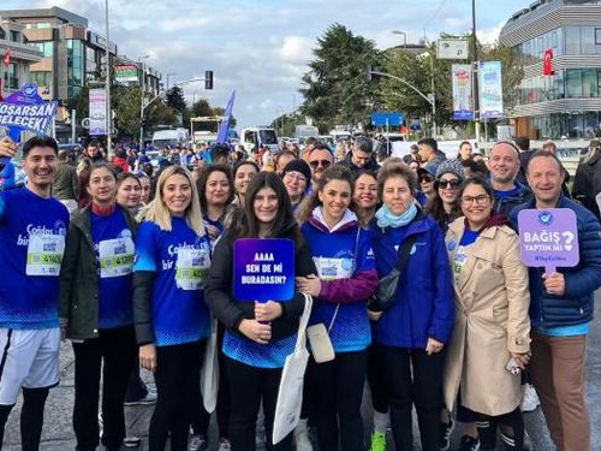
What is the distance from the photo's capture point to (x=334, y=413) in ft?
13.4

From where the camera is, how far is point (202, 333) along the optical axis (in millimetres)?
4114

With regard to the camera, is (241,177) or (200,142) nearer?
(241,177)

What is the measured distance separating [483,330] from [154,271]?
1.96 meters

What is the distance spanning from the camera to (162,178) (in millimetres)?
4178

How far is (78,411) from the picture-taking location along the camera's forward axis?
13.6ft

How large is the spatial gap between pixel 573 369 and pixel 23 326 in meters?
3.10

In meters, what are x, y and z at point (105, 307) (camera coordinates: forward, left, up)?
(4.16, 1.18, -0.49)

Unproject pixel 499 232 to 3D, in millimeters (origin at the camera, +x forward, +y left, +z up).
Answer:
(4104, -1166, -42)

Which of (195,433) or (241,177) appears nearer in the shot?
(195,433)

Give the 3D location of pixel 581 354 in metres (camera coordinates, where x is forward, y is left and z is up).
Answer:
(4.01, -1.60, -0.74)

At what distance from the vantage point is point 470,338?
414 centimetres

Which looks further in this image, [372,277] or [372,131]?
[372,131]

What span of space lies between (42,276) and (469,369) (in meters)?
2.54

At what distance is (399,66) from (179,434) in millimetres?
56158

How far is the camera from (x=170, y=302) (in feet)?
13.2

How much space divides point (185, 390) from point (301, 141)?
51.3 metres

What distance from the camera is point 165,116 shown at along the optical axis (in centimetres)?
7506

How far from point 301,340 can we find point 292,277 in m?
0.38

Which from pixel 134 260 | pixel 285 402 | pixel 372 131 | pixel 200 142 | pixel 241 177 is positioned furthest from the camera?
pixel 372 131

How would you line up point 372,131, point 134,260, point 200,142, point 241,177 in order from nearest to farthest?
point 134,260
point 241,177
point 200,142
point 372,131

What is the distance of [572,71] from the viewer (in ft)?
182

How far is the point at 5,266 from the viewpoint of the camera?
12.4ft
